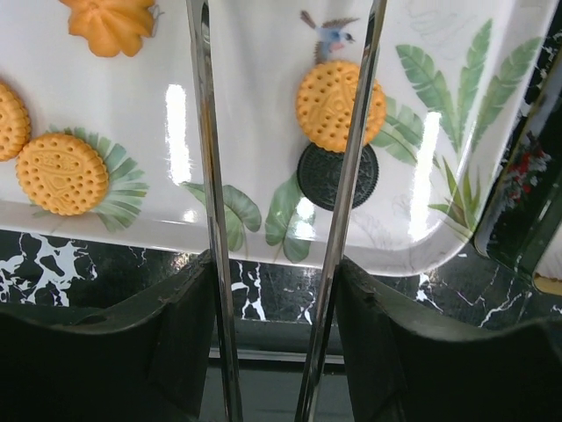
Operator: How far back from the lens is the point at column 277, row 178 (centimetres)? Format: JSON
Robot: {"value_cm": 20.7}
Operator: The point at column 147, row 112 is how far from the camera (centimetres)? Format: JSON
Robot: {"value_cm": 19.0}
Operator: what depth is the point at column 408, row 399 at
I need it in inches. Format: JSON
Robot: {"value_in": 2.6}
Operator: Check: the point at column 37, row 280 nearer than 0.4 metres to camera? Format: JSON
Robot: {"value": true}
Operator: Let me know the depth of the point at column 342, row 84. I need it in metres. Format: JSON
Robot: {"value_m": 0.176}
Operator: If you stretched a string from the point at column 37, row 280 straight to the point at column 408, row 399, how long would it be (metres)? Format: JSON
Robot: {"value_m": 0.251}
